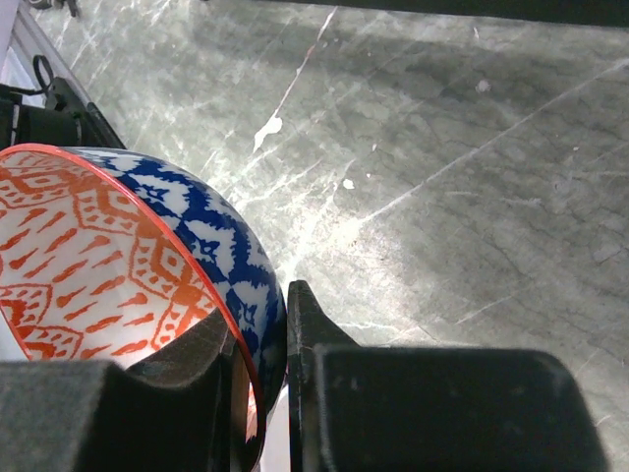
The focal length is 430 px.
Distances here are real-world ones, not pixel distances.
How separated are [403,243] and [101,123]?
37.3 cm

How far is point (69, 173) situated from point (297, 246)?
0.603 ft

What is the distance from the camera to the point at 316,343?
3.36 inches

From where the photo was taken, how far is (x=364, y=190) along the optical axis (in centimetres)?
27.1

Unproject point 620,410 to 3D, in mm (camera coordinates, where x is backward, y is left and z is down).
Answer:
(-196, -136, 78)

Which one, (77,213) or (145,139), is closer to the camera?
(77,213)

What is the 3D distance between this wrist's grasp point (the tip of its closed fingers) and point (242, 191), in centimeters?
19.7

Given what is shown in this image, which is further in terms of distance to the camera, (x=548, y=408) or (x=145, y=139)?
(x=145, y=139)

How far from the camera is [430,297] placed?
24.6 centimetres

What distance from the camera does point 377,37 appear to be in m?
0.264

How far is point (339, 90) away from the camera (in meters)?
0.281

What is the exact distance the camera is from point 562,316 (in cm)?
20.9

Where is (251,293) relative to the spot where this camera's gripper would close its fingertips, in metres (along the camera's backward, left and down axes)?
(0.046, 0.001, -0.004)

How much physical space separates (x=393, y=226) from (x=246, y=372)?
0.171 meters

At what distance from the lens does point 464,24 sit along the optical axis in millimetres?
234

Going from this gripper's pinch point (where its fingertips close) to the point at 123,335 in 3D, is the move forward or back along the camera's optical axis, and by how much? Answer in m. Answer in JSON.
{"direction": "forward", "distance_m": 0.025}

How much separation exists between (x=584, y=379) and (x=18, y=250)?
24.7cm

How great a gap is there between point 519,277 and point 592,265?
0.031 m

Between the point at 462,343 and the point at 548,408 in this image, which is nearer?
the point at 548,408

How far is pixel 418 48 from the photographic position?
0.249m

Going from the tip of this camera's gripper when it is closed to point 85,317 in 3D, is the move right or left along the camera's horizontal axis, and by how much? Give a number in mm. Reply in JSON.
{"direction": "left", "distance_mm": 79}

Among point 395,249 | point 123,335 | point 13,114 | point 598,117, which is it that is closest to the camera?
point 123,335

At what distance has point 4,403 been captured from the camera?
0.030 m

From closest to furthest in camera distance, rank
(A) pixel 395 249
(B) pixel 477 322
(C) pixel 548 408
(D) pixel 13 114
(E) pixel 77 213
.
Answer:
(C) pixel 548 408 < (E) pixel 77 213 < (B) pixel 477 322 < (A) pixel 395 249 < (D) pixel 13 114

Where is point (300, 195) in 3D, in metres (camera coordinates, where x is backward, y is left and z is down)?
(-0.300, 0.011, -0.029)

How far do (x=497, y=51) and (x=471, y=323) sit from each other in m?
0.143

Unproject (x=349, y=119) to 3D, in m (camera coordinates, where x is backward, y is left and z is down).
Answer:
(-0.276, -0.022, -0.075)
